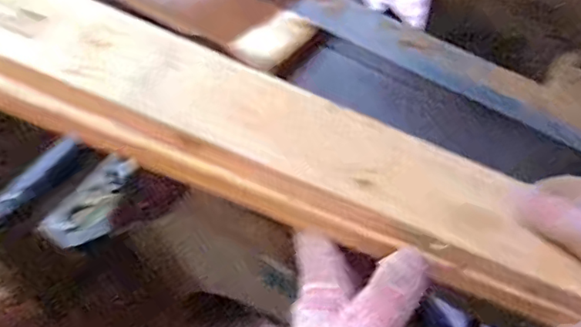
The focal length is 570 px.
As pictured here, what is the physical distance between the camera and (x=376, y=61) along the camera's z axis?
1.942 ft

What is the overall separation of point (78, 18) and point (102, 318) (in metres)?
1.039

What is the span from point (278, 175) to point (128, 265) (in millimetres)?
1060

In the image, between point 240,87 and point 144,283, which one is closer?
point 240,87

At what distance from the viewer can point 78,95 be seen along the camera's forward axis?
1.189 ft

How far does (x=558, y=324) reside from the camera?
1.181ft

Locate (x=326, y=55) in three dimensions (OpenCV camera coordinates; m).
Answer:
(0.040, -0.117, 0.616)

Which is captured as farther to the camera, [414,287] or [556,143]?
[556,143]

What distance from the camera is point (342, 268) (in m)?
0.364

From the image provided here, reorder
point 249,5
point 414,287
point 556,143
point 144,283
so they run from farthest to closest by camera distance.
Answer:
point 144,283, point 249,5, point 556,143, point 414,287

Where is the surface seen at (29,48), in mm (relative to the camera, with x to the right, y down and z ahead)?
(-160, -71, 369)

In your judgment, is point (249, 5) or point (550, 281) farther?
point (249, 5)

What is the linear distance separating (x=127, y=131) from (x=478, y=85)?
353 millimetres

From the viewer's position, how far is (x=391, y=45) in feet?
1.932

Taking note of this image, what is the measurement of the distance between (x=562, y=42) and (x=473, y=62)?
107 millimetres

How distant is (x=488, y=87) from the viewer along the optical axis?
555mm

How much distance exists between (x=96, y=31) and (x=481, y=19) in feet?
1.396

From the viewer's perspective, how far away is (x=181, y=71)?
1.248 feet

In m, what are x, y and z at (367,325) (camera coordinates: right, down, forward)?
(0.044, 0.091, 0.319)

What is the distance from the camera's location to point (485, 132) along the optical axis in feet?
1.797

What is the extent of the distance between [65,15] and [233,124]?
0.138m

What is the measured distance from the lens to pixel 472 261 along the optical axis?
0.354 metres

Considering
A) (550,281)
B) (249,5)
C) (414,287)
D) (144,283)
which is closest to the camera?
(414,287)
